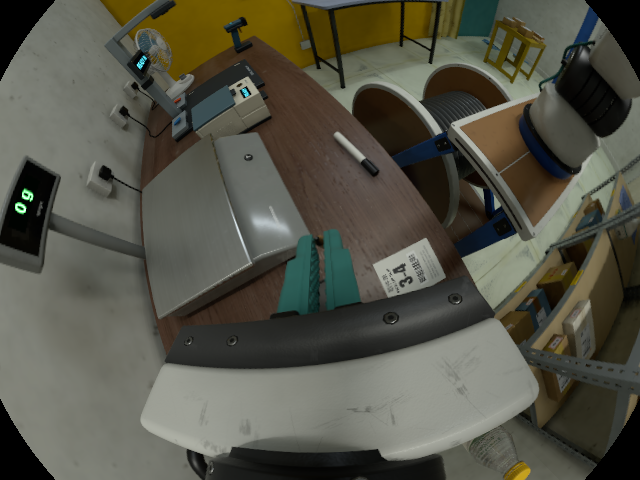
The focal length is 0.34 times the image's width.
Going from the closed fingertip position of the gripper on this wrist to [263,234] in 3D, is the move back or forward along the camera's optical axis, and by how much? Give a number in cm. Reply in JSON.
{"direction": "forward", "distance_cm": 17.2}

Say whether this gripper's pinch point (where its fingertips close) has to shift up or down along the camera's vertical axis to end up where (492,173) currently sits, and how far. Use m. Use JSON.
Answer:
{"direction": "up", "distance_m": 0.111}

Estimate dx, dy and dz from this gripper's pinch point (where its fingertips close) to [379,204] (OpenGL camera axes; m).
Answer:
(0.109, 0.069, -0.231)

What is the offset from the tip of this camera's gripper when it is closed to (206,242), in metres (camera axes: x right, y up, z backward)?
(-0.181, -0.001, -0.156)

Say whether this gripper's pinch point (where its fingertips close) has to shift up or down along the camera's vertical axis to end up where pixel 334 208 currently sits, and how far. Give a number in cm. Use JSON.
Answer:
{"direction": "up", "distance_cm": 6.2}

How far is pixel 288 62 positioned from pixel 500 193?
0.754 m

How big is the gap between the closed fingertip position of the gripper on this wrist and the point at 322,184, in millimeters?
286

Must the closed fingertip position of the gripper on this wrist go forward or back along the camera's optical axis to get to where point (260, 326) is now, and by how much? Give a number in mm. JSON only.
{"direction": "back", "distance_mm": 87}

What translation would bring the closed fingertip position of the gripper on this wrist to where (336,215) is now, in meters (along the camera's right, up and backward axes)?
(0.029, 0.048, -0.241)

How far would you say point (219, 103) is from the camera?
411mm

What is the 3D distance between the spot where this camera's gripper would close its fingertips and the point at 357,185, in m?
0.280

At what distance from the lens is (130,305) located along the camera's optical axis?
369 mm

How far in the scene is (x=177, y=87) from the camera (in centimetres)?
66.8

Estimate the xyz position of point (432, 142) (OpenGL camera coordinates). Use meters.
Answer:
(0.233, 0.202, -0.373)

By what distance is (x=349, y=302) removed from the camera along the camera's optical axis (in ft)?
0.271

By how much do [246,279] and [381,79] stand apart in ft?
6.216

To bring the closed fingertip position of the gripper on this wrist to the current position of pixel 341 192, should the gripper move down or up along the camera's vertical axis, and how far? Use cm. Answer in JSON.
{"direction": "up", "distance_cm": 9.4}

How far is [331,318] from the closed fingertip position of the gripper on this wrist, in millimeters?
93

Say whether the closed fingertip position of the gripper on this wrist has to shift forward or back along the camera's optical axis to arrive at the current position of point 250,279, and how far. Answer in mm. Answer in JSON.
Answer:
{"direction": "forward", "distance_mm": 218}

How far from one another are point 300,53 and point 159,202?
1.987m
